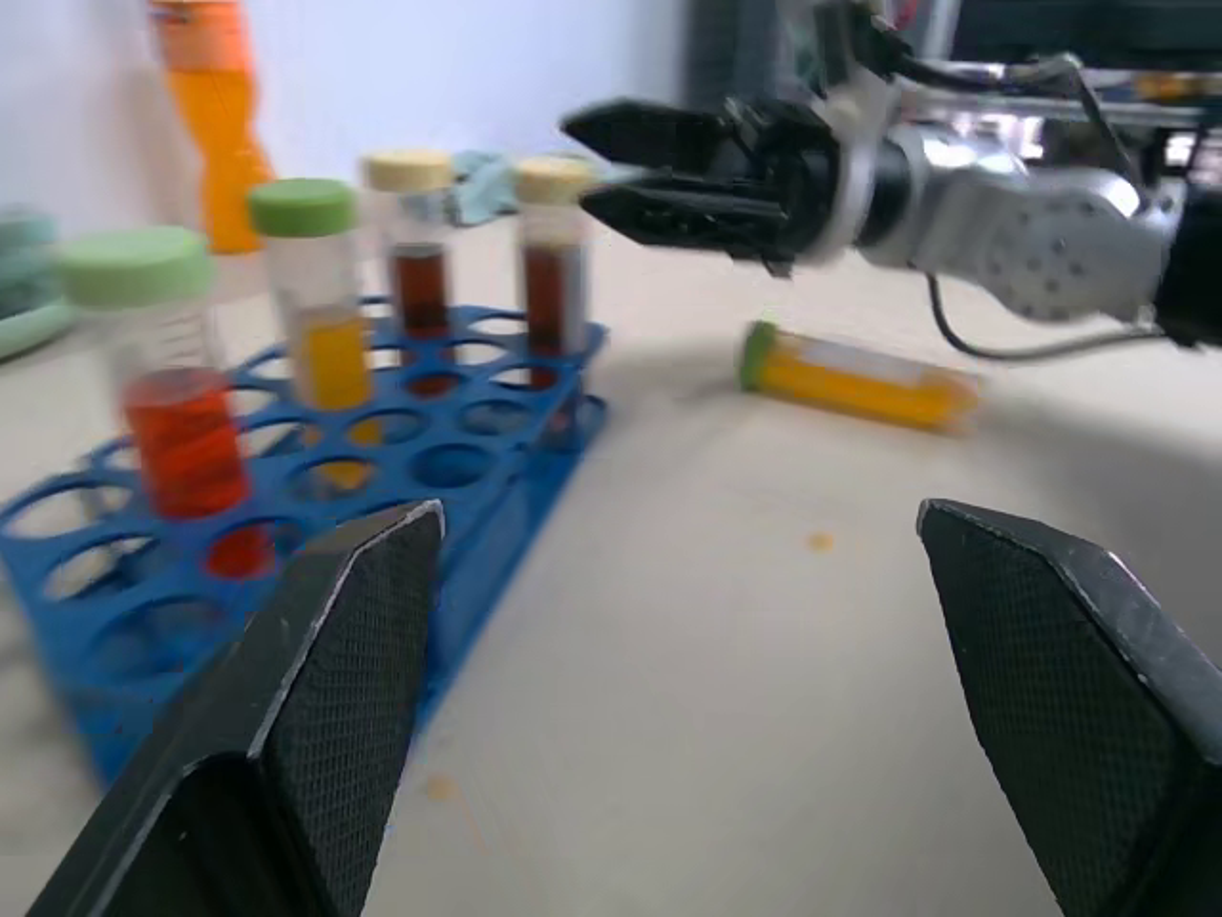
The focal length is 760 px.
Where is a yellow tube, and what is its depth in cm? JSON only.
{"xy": [829, 373], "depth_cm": 36.5}
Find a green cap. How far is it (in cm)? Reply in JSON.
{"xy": [294, 209], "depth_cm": 22.9}
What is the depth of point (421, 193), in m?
0.30
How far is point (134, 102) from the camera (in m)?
0.56
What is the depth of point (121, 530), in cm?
20.5
